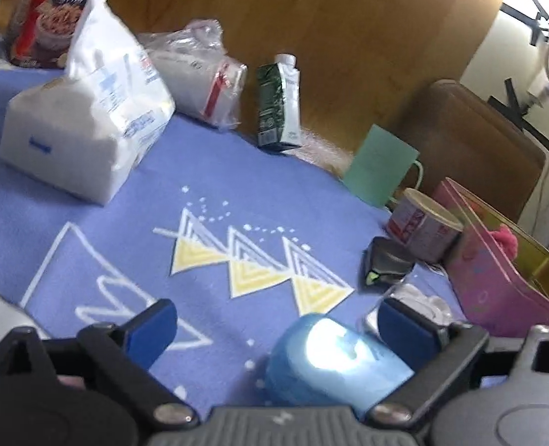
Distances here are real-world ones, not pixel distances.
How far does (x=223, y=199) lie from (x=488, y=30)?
0.536 metres

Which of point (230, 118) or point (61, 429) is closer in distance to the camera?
point (61, 429)

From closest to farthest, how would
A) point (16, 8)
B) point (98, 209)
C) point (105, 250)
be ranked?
point (105, 250) → point (98, 209) → point (16, 8)

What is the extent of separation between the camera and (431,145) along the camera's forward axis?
0.555 m

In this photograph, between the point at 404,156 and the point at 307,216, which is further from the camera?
the point at 404,156

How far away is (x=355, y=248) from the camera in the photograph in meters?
0.332

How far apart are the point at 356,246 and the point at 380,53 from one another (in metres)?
0.336

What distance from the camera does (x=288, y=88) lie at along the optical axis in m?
0.466

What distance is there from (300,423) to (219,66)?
0.429m

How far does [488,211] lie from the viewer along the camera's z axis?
549mm

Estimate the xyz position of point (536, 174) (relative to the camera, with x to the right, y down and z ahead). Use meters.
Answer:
(0.530, -0.096, 0.602)

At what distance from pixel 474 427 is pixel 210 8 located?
1.781 feet

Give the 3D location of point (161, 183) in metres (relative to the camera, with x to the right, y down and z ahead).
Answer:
(-0.084, -0.029, 0.266)

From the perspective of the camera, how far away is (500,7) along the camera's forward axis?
1.507ft

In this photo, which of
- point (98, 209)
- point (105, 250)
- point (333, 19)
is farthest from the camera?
point (333, 19)

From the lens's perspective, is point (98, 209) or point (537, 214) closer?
point (98, 209)

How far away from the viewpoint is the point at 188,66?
0.404m

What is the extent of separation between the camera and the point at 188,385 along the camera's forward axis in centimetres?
14.2

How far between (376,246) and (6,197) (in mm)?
289

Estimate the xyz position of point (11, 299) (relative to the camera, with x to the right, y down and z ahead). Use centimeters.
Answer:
(-11.3, 3.3, 12.6)

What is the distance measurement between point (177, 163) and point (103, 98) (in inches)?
4.73

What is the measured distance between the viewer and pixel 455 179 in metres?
0.590

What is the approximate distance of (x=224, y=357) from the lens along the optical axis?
0.540 ft
